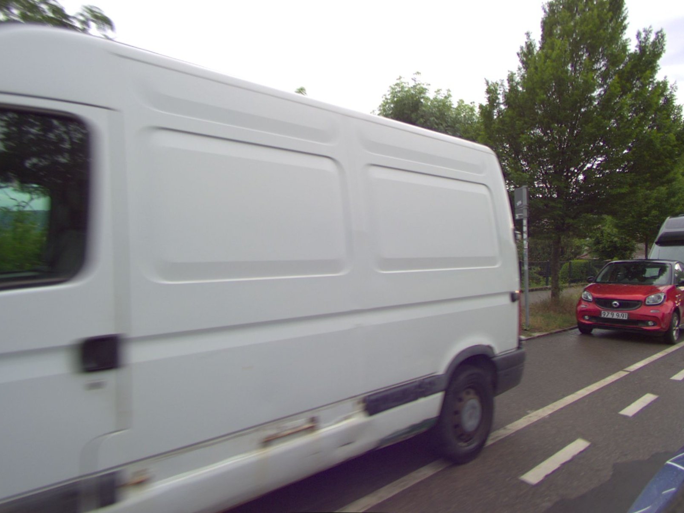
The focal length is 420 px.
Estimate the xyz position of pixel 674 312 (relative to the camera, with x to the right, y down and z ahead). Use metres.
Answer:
(5.95, 0.97, 7.65)

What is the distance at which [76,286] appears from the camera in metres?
1.57

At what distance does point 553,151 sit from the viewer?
9.46 metres

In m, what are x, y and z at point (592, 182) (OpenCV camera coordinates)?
(5.65, -1.61, 9.59)

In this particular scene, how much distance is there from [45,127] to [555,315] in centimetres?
1089

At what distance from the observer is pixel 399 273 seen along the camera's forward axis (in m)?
2.71

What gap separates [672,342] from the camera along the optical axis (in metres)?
7.77

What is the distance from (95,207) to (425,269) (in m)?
1.98

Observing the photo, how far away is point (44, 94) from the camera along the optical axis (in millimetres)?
1572

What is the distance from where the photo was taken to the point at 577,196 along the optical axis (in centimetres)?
1073

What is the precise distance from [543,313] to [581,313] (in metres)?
1.82

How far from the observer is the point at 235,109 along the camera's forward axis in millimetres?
2104

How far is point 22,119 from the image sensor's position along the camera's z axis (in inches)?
66.1

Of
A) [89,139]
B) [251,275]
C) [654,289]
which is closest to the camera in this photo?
[89,139]

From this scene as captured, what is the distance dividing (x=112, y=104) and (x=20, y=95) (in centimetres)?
31

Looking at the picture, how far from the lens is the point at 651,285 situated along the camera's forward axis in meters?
8.11

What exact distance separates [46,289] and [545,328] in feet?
29.9

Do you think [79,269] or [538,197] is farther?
[538,197]

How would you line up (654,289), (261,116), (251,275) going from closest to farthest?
1. (251,275)
2. (261,116)
3. (654,289)

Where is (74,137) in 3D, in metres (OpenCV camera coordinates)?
(-1.03, -0.44, 1.62)

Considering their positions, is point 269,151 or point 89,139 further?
point 269,151

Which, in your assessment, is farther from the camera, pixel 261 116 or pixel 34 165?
pixel 261 116

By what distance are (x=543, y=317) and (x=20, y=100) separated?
31.9ft
